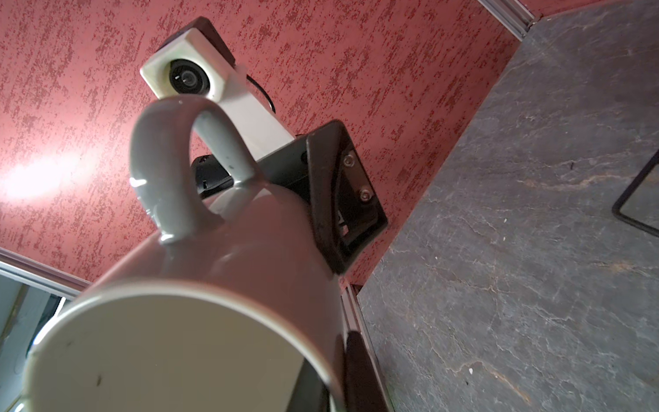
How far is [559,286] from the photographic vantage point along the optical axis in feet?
1.188

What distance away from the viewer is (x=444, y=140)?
728 mm

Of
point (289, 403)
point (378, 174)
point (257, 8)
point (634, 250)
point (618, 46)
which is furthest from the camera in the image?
point (378, 174)

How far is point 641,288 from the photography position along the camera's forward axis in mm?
296

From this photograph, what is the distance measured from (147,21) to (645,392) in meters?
0.857

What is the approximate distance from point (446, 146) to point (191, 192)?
0.747m

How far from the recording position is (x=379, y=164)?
72.3 centimetres

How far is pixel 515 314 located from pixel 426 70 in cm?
50.6

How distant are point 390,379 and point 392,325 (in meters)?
0.087

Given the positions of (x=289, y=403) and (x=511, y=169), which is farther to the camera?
(x=511, y=169)

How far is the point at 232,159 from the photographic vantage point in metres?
0.110

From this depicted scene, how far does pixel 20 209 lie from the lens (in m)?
0.645

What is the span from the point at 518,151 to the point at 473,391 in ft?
1.162

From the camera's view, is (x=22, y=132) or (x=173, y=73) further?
(x=22, y=132)

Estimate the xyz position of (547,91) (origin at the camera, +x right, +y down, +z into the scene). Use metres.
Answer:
(0.377, -0.187, 0.494)

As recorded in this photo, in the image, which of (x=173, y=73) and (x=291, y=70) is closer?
(x=173, y=73)

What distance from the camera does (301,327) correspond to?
0.072 metres

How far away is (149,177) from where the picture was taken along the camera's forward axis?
0.237ft

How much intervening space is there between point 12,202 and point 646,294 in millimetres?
1054

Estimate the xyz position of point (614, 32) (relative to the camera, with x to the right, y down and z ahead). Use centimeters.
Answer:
(43.5, -24.7, 42.5)

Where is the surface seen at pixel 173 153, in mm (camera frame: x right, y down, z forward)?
(-40, -13, 74)

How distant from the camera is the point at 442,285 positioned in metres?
0.527

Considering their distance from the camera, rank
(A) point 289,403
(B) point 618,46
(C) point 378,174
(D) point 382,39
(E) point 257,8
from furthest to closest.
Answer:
(C) point 378,174, (D) point 382,39, (E) point 257,8, (B) point 618,46, (A) point 289,403
